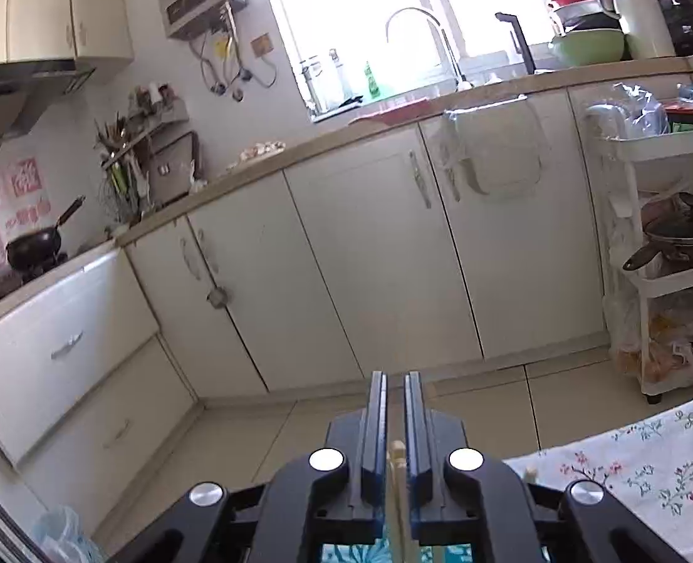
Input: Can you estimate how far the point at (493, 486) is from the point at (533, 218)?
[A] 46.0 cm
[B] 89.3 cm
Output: B
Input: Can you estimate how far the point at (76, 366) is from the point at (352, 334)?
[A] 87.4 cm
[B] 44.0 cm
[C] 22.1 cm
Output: A
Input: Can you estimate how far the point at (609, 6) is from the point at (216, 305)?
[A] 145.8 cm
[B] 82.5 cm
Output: A
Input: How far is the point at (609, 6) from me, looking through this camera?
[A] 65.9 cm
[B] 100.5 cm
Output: A
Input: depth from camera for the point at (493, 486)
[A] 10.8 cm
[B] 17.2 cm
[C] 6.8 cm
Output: C
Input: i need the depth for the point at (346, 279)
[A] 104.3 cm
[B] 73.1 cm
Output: A
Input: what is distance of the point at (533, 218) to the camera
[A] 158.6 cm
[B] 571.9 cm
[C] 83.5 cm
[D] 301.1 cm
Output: C
